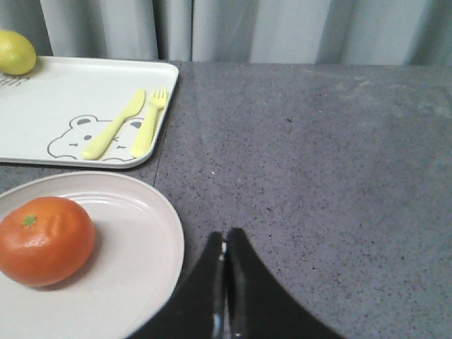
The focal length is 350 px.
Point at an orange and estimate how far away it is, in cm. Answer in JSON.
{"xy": [47, 236], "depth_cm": 25.7}
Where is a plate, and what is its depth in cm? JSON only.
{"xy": [128, 279], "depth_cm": 29.0}
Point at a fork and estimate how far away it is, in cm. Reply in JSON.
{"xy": [159, 98], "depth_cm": 50.2}
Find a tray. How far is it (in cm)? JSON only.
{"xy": [55, 107], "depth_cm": 48.6}
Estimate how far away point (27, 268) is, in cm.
25.3
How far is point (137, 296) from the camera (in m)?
0.277
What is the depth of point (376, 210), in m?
0.362
